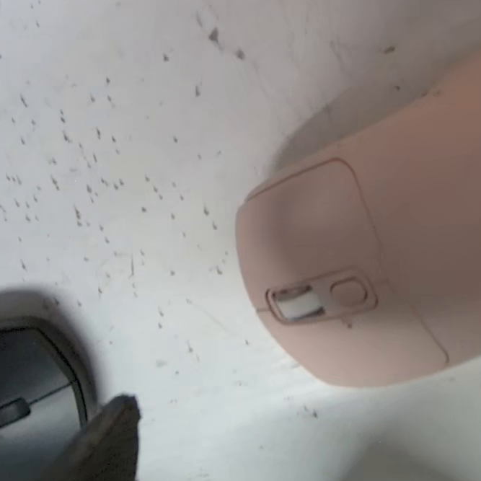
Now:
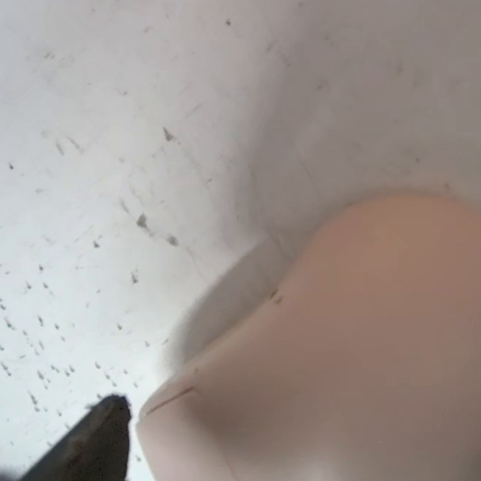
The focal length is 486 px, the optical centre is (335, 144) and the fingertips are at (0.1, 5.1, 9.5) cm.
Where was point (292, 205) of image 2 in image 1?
[358, 22]
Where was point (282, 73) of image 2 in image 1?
out of view
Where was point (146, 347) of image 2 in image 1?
[198, 160]
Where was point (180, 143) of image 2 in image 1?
out of view
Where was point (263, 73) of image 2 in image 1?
out of view
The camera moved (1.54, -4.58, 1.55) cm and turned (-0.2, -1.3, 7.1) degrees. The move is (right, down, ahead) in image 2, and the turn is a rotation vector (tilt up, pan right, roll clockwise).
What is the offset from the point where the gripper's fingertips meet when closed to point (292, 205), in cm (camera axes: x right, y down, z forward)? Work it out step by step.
Same point in image 1: (358, 22)
Lens distortion: small
With the camera's turn undone = (358, 22) rotated by (0.2, 1.3, -7.1) degrees = (354, 17)
Disparity in y = 17 − 205 = -188 px
Pixels from centre = 17 − 144 = -127 px
Depth = (focal length × move down − pixels from centre × move ahead) / disparity = (486 × (-4.58) − (-127) × 1.55) / (-188) = (-2225.88 − (-196.85)) / (-188) = -2029.03 / (-188) = 10.8 cm
Right of the camera = (x − centre x) × depth / focal length = (292 − 335) × 10.8 / 486 = -1.0 cm
Down from the camera = (y − centre y) × depth / focal length = (205 − 144) × 10.8 / 486 = 1.4 cm
Offset = (right, down, depth) − fingertips = (-1.0, 1.4, 10.8) − (0.1, 5.1, 9.5) = (-1.1, -3.7, 1.3) cm
Between the fingers? no
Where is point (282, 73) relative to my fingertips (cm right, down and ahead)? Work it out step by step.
Same point in image 1: out of view, so can't triangulate
Estimated depth ≈ 10.9 cm
Right of the camera = (x − centre x) × depth / focal length = (282 − 335) × 10.9 / 486 = -1.2 cm
Down from the camera = (y − centre y) × depth / focal length = (73 − 144) × 10.9 / 486 = -1.6 cm
Offset = (right, down, depth) − fingertips = (-1.2, -1.6, 10.9) − (0.1, 5.1, 9.5) = (-1.3, -6.7, 1.4) cm
Between the fingers? no
